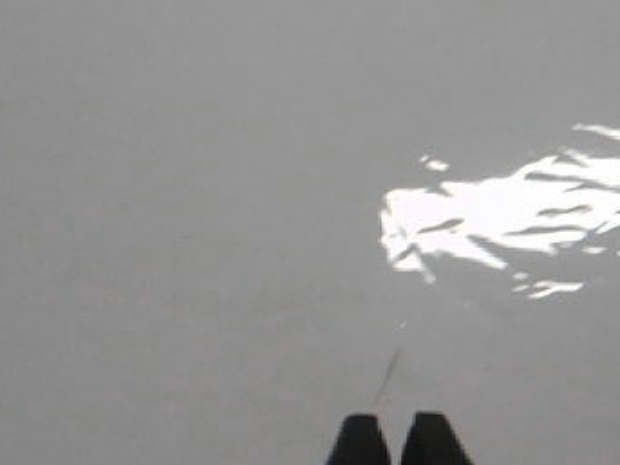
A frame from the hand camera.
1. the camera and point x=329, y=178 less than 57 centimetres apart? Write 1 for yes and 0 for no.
1
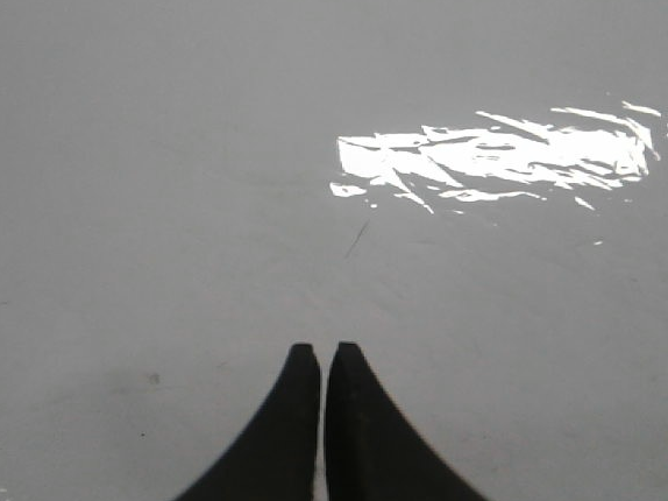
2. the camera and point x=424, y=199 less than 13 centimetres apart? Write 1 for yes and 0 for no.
0
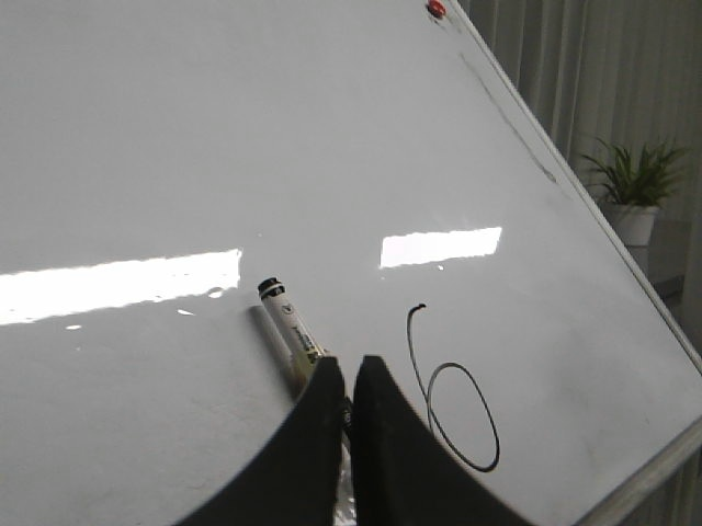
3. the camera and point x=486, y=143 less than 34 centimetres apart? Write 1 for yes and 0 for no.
0
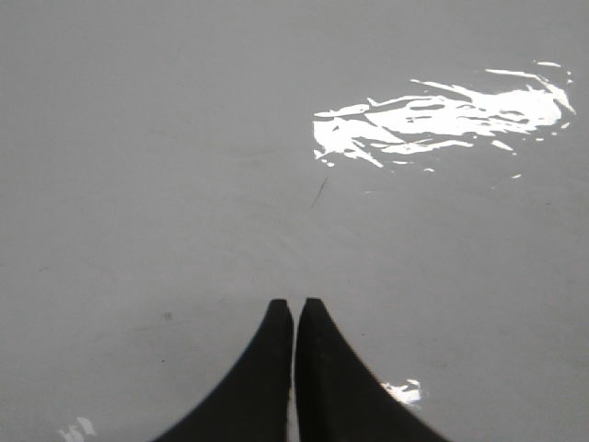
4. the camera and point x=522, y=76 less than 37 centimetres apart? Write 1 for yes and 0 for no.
1
